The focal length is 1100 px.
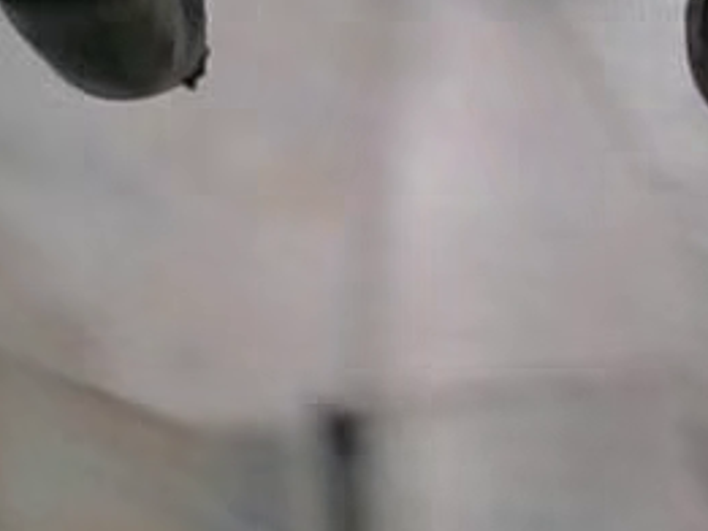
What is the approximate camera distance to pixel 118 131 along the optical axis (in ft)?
2.389

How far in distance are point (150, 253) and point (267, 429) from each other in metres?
0.134

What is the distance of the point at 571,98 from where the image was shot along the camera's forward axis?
0.723m

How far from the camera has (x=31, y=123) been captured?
73.0 cm

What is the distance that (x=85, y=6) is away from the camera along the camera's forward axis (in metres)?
0.080

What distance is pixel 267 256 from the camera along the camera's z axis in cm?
71.9

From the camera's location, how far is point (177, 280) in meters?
0.718

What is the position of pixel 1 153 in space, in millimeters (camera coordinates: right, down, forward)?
(-227, -74, 728)

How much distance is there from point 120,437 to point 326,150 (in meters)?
0.221

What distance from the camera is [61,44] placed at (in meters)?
0.090

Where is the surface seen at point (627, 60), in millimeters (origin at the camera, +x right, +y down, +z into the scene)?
(186, -138, 726)

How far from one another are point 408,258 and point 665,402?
211 millimetres

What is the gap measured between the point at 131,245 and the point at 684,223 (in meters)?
0.368

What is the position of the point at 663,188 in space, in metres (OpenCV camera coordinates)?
(0.210, -0.052, 0.735)

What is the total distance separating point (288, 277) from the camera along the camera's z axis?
28.26 inches

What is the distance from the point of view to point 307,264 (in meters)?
0.718
